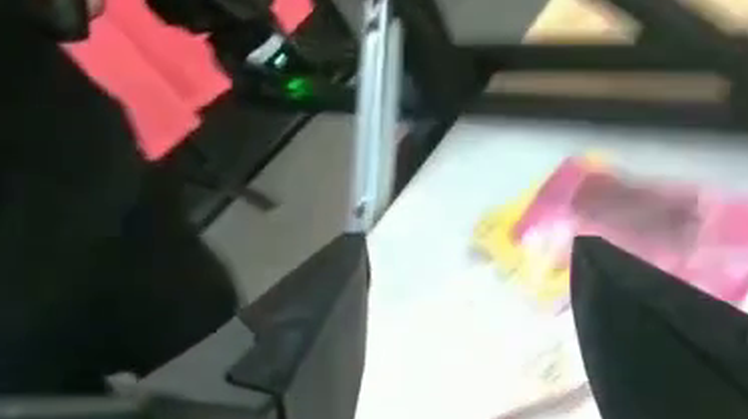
The side of the gripper that the pink packet @ x=696, y=229 is on is the right.
The remaining forward travel before the fingers are even with the pink packet @ x=696, y=229 is 175 millimeters.
